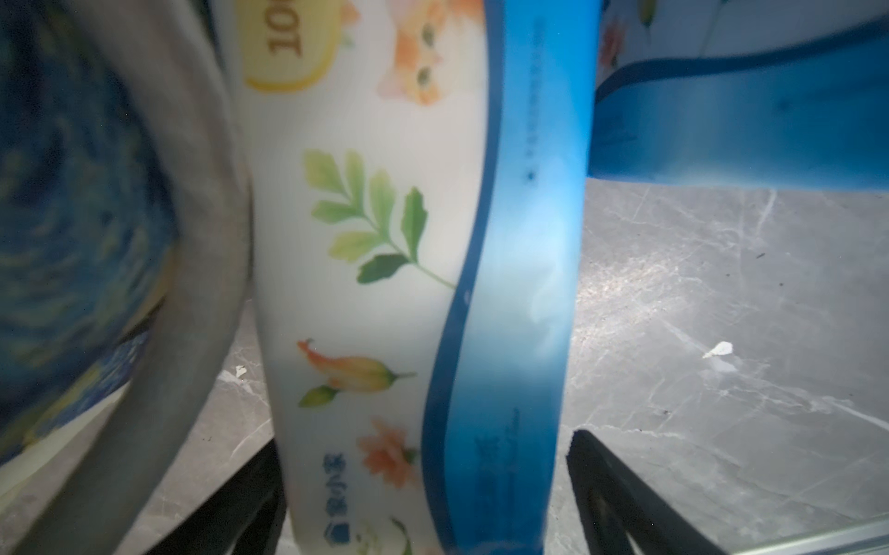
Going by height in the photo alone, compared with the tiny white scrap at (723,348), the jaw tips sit lower.
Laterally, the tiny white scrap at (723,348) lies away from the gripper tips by 13.8 cm to the right.
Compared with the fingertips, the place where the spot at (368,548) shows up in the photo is lower.
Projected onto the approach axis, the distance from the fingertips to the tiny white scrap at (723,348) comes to 5.6 cm.
